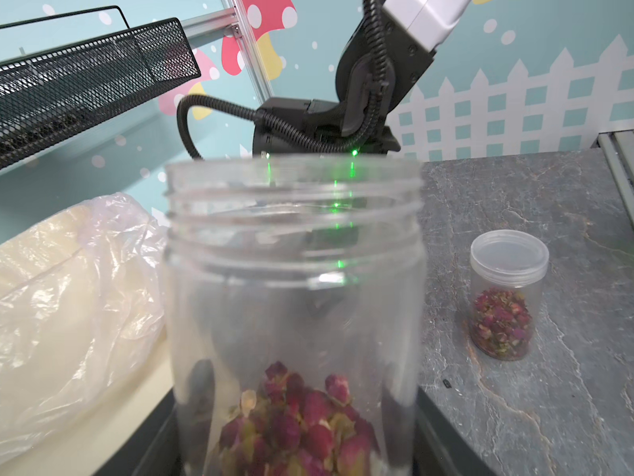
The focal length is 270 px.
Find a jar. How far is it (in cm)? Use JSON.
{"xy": [508, 255], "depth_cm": 23.3}
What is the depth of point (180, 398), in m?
0.064
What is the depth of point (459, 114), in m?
0.589
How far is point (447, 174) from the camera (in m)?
0.565
